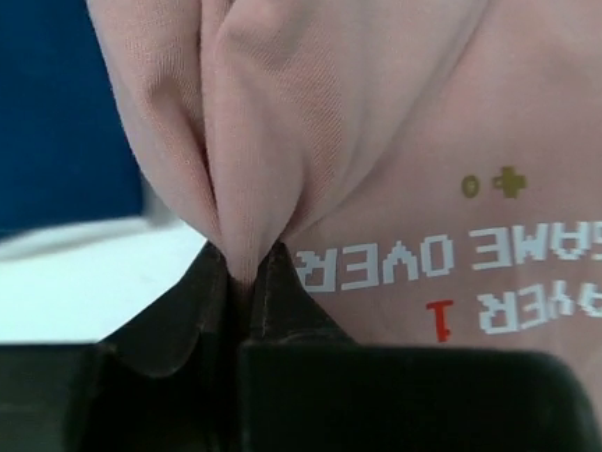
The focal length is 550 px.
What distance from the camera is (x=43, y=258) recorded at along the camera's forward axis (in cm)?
33.3

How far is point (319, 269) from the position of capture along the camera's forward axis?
172 millimetres

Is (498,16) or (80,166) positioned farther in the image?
(80,166)

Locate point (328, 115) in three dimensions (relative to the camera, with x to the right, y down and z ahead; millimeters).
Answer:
(7, -29, 144)

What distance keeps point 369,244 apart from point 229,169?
69 mm

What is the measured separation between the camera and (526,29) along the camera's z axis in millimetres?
186

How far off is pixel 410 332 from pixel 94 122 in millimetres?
153

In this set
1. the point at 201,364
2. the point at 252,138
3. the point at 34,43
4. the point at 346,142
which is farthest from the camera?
the point at 34,43

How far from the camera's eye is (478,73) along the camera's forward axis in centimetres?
18.5

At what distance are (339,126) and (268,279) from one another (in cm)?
5.4

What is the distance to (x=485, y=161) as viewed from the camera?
0.191 m

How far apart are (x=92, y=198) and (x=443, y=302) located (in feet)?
0.501

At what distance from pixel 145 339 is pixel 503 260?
6.02 inches

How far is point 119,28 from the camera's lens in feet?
0.413

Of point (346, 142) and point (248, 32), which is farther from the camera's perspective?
point (346, 142)

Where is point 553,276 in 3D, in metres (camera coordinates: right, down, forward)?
(0.095, 0.019, 0.211)

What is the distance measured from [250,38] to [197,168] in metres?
0.033

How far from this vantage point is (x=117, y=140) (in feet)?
0.763

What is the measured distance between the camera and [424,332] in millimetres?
191

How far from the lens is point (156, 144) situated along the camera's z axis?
131 millimetres

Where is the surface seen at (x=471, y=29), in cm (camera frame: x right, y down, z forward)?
(5.6, -6.5, 18.0)

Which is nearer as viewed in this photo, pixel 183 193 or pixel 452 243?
pixel 183 193

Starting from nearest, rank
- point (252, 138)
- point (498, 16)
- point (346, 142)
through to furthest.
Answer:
point (252, 138), point (346, 142), point (498, 16)
